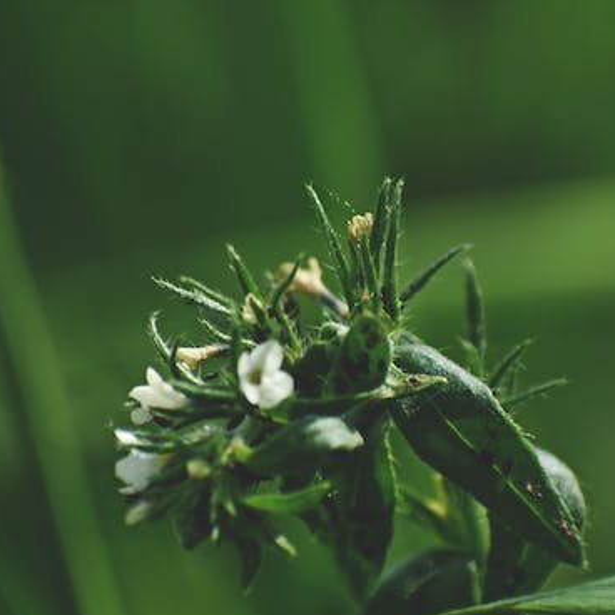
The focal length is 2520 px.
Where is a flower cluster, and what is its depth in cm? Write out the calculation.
Position in the image: (335, 421)
Edge pixels: (154, 346), (580, 517)
Apparent span = √((580 − 154)² + (517 − 346)²) = 459 px
Physical span ≈ 3.6 cm
Depth = focal length × physical span ÷ apparent span = 2520 × 3.6 ÷ 459 = 19.8 cm
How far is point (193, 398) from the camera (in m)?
0.20
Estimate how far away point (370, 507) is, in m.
0.20
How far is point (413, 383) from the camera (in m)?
0.19
